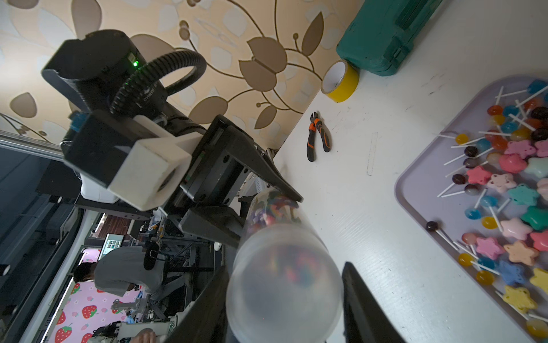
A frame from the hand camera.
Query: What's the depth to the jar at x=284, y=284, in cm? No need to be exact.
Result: 9 cm
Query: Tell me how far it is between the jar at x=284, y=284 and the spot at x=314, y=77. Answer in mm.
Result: 677 mm
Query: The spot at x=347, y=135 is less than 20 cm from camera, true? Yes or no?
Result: no
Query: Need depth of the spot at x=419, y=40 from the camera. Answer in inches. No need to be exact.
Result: 15 in
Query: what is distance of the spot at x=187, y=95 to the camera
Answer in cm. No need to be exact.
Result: 62 cm
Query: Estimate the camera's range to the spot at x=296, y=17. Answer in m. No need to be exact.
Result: 0.55 m
